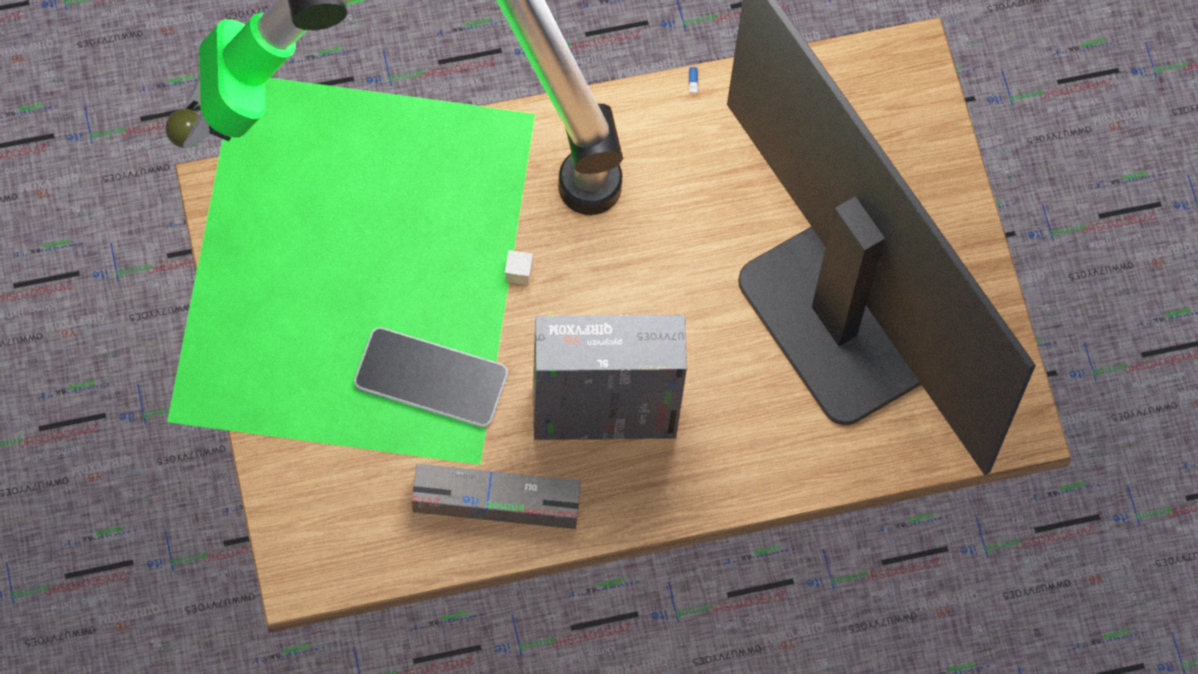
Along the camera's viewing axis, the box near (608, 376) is 3.43 metres out.
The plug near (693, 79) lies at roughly 3.76 metres from the camera.
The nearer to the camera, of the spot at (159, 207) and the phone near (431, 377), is the phone near (431, 377).
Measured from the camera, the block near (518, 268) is 3.65 metres away.
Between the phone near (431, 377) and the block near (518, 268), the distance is 0.16 metres.
